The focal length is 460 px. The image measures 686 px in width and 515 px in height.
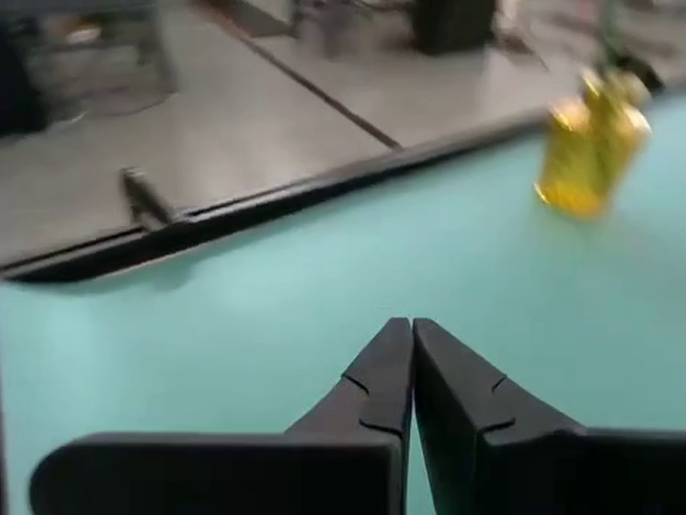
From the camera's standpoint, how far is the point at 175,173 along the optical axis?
2141 mm

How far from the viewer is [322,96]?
2.90 meters

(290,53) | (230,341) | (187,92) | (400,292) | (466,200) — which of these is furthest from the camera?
(290,53)

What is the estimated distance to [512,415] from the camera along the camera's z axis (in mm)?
60

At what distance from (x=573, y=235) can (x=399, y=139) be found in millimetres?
2186

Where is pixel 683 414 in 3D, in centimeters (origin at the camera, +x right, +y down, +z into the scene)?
(17.8, 8.2, 22.7)

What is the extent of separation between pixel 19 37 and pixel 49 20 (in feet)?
1.30

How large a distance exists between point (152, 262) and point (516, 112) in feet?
9.36

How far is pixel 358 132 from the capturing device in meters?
2.49

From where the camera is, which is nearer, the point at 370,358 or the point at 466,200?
the point at 370,358

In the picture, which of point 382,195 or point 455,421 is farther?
point 382,195

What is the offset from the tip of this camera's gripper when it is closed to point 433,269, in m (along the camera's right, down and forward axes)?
(0.045, -0.012, 0.205)

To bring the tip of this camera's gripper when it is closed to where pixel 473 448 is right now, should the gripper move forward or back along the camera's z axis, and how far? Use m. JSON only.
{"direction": "back", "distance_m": 0.048}

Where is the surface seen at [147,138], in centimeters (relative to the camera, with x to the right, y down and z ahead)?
(-98.7, -60.7, 241.7)

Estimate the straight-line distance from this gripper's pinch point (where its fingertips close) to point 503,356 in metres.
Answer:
0.17

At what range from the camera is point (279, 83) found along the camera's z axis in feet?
9.99

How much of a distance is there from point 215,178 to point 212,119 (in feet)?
2.11

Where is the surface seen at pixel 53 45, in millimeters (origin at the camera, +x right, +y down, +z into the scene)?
(-1553, -1143, 2584)

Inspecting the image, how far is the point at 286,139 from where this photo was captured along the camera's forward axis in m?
2.42

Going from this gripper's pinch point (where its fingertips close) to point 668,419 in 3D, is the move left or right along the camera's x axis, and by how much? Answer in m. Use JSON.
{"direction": "right", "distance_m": 0.150}

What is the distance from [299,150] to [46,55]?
151.2 cm

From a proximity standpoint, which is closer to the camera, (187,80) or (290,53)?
(187,80)

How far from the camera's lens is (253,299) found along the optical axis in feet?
0.95

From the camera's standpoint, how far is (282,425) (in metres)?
0.22

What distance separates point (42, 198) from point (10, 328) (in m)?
2.05

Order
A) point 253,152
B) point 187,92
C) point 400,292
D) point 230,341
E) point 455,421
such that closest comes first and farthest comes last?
1. point 455,421
2. point 230,341
3. point 400,292
4. point 253,152
5. point 187,92

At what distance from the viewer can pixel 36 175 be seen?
83.96 inches
